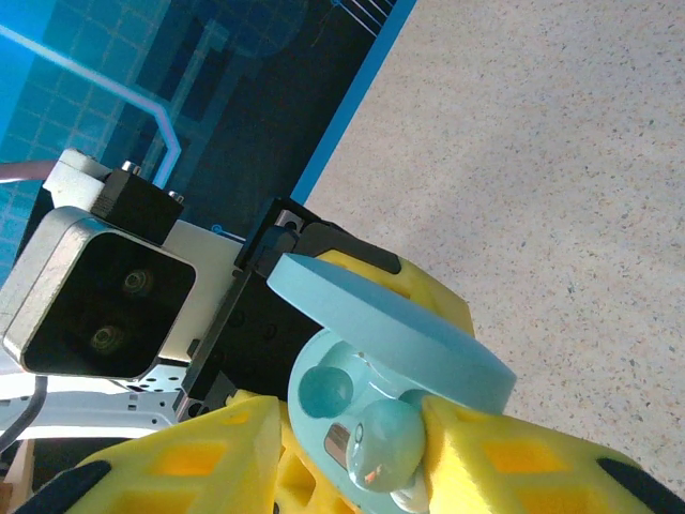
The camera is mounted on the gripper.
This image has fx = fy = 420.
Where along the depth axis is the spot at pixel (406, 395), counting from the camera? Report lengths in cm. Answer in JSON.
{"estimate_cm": 9.1}

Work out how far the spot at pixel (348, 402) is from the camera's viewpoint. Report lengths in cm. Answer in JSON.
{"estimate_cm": 10.4}

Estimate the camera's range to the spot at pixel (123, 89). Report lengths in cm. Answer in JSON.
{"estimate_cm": 59.3}

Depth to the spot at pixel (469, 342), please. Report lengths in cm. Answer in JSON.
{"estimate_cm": 8.7}

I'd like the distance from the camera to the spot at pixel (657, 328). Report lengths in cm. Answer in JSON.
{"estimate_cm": 30.2}

